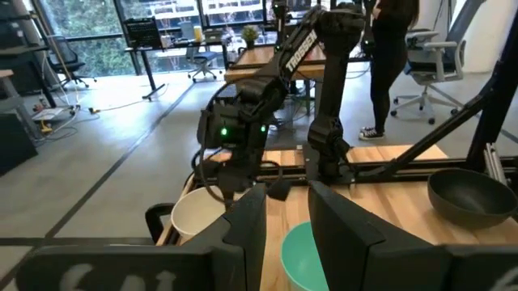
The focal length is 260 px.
### In the gripper's own frame, what is the left/right and up/down move toward the teal-green bowl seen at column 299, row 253?
A: 6cm left; 29cm up B: 6cm left; 29cm down C: 6cm right; 29cm down D: 6cm right; 29cm up
C

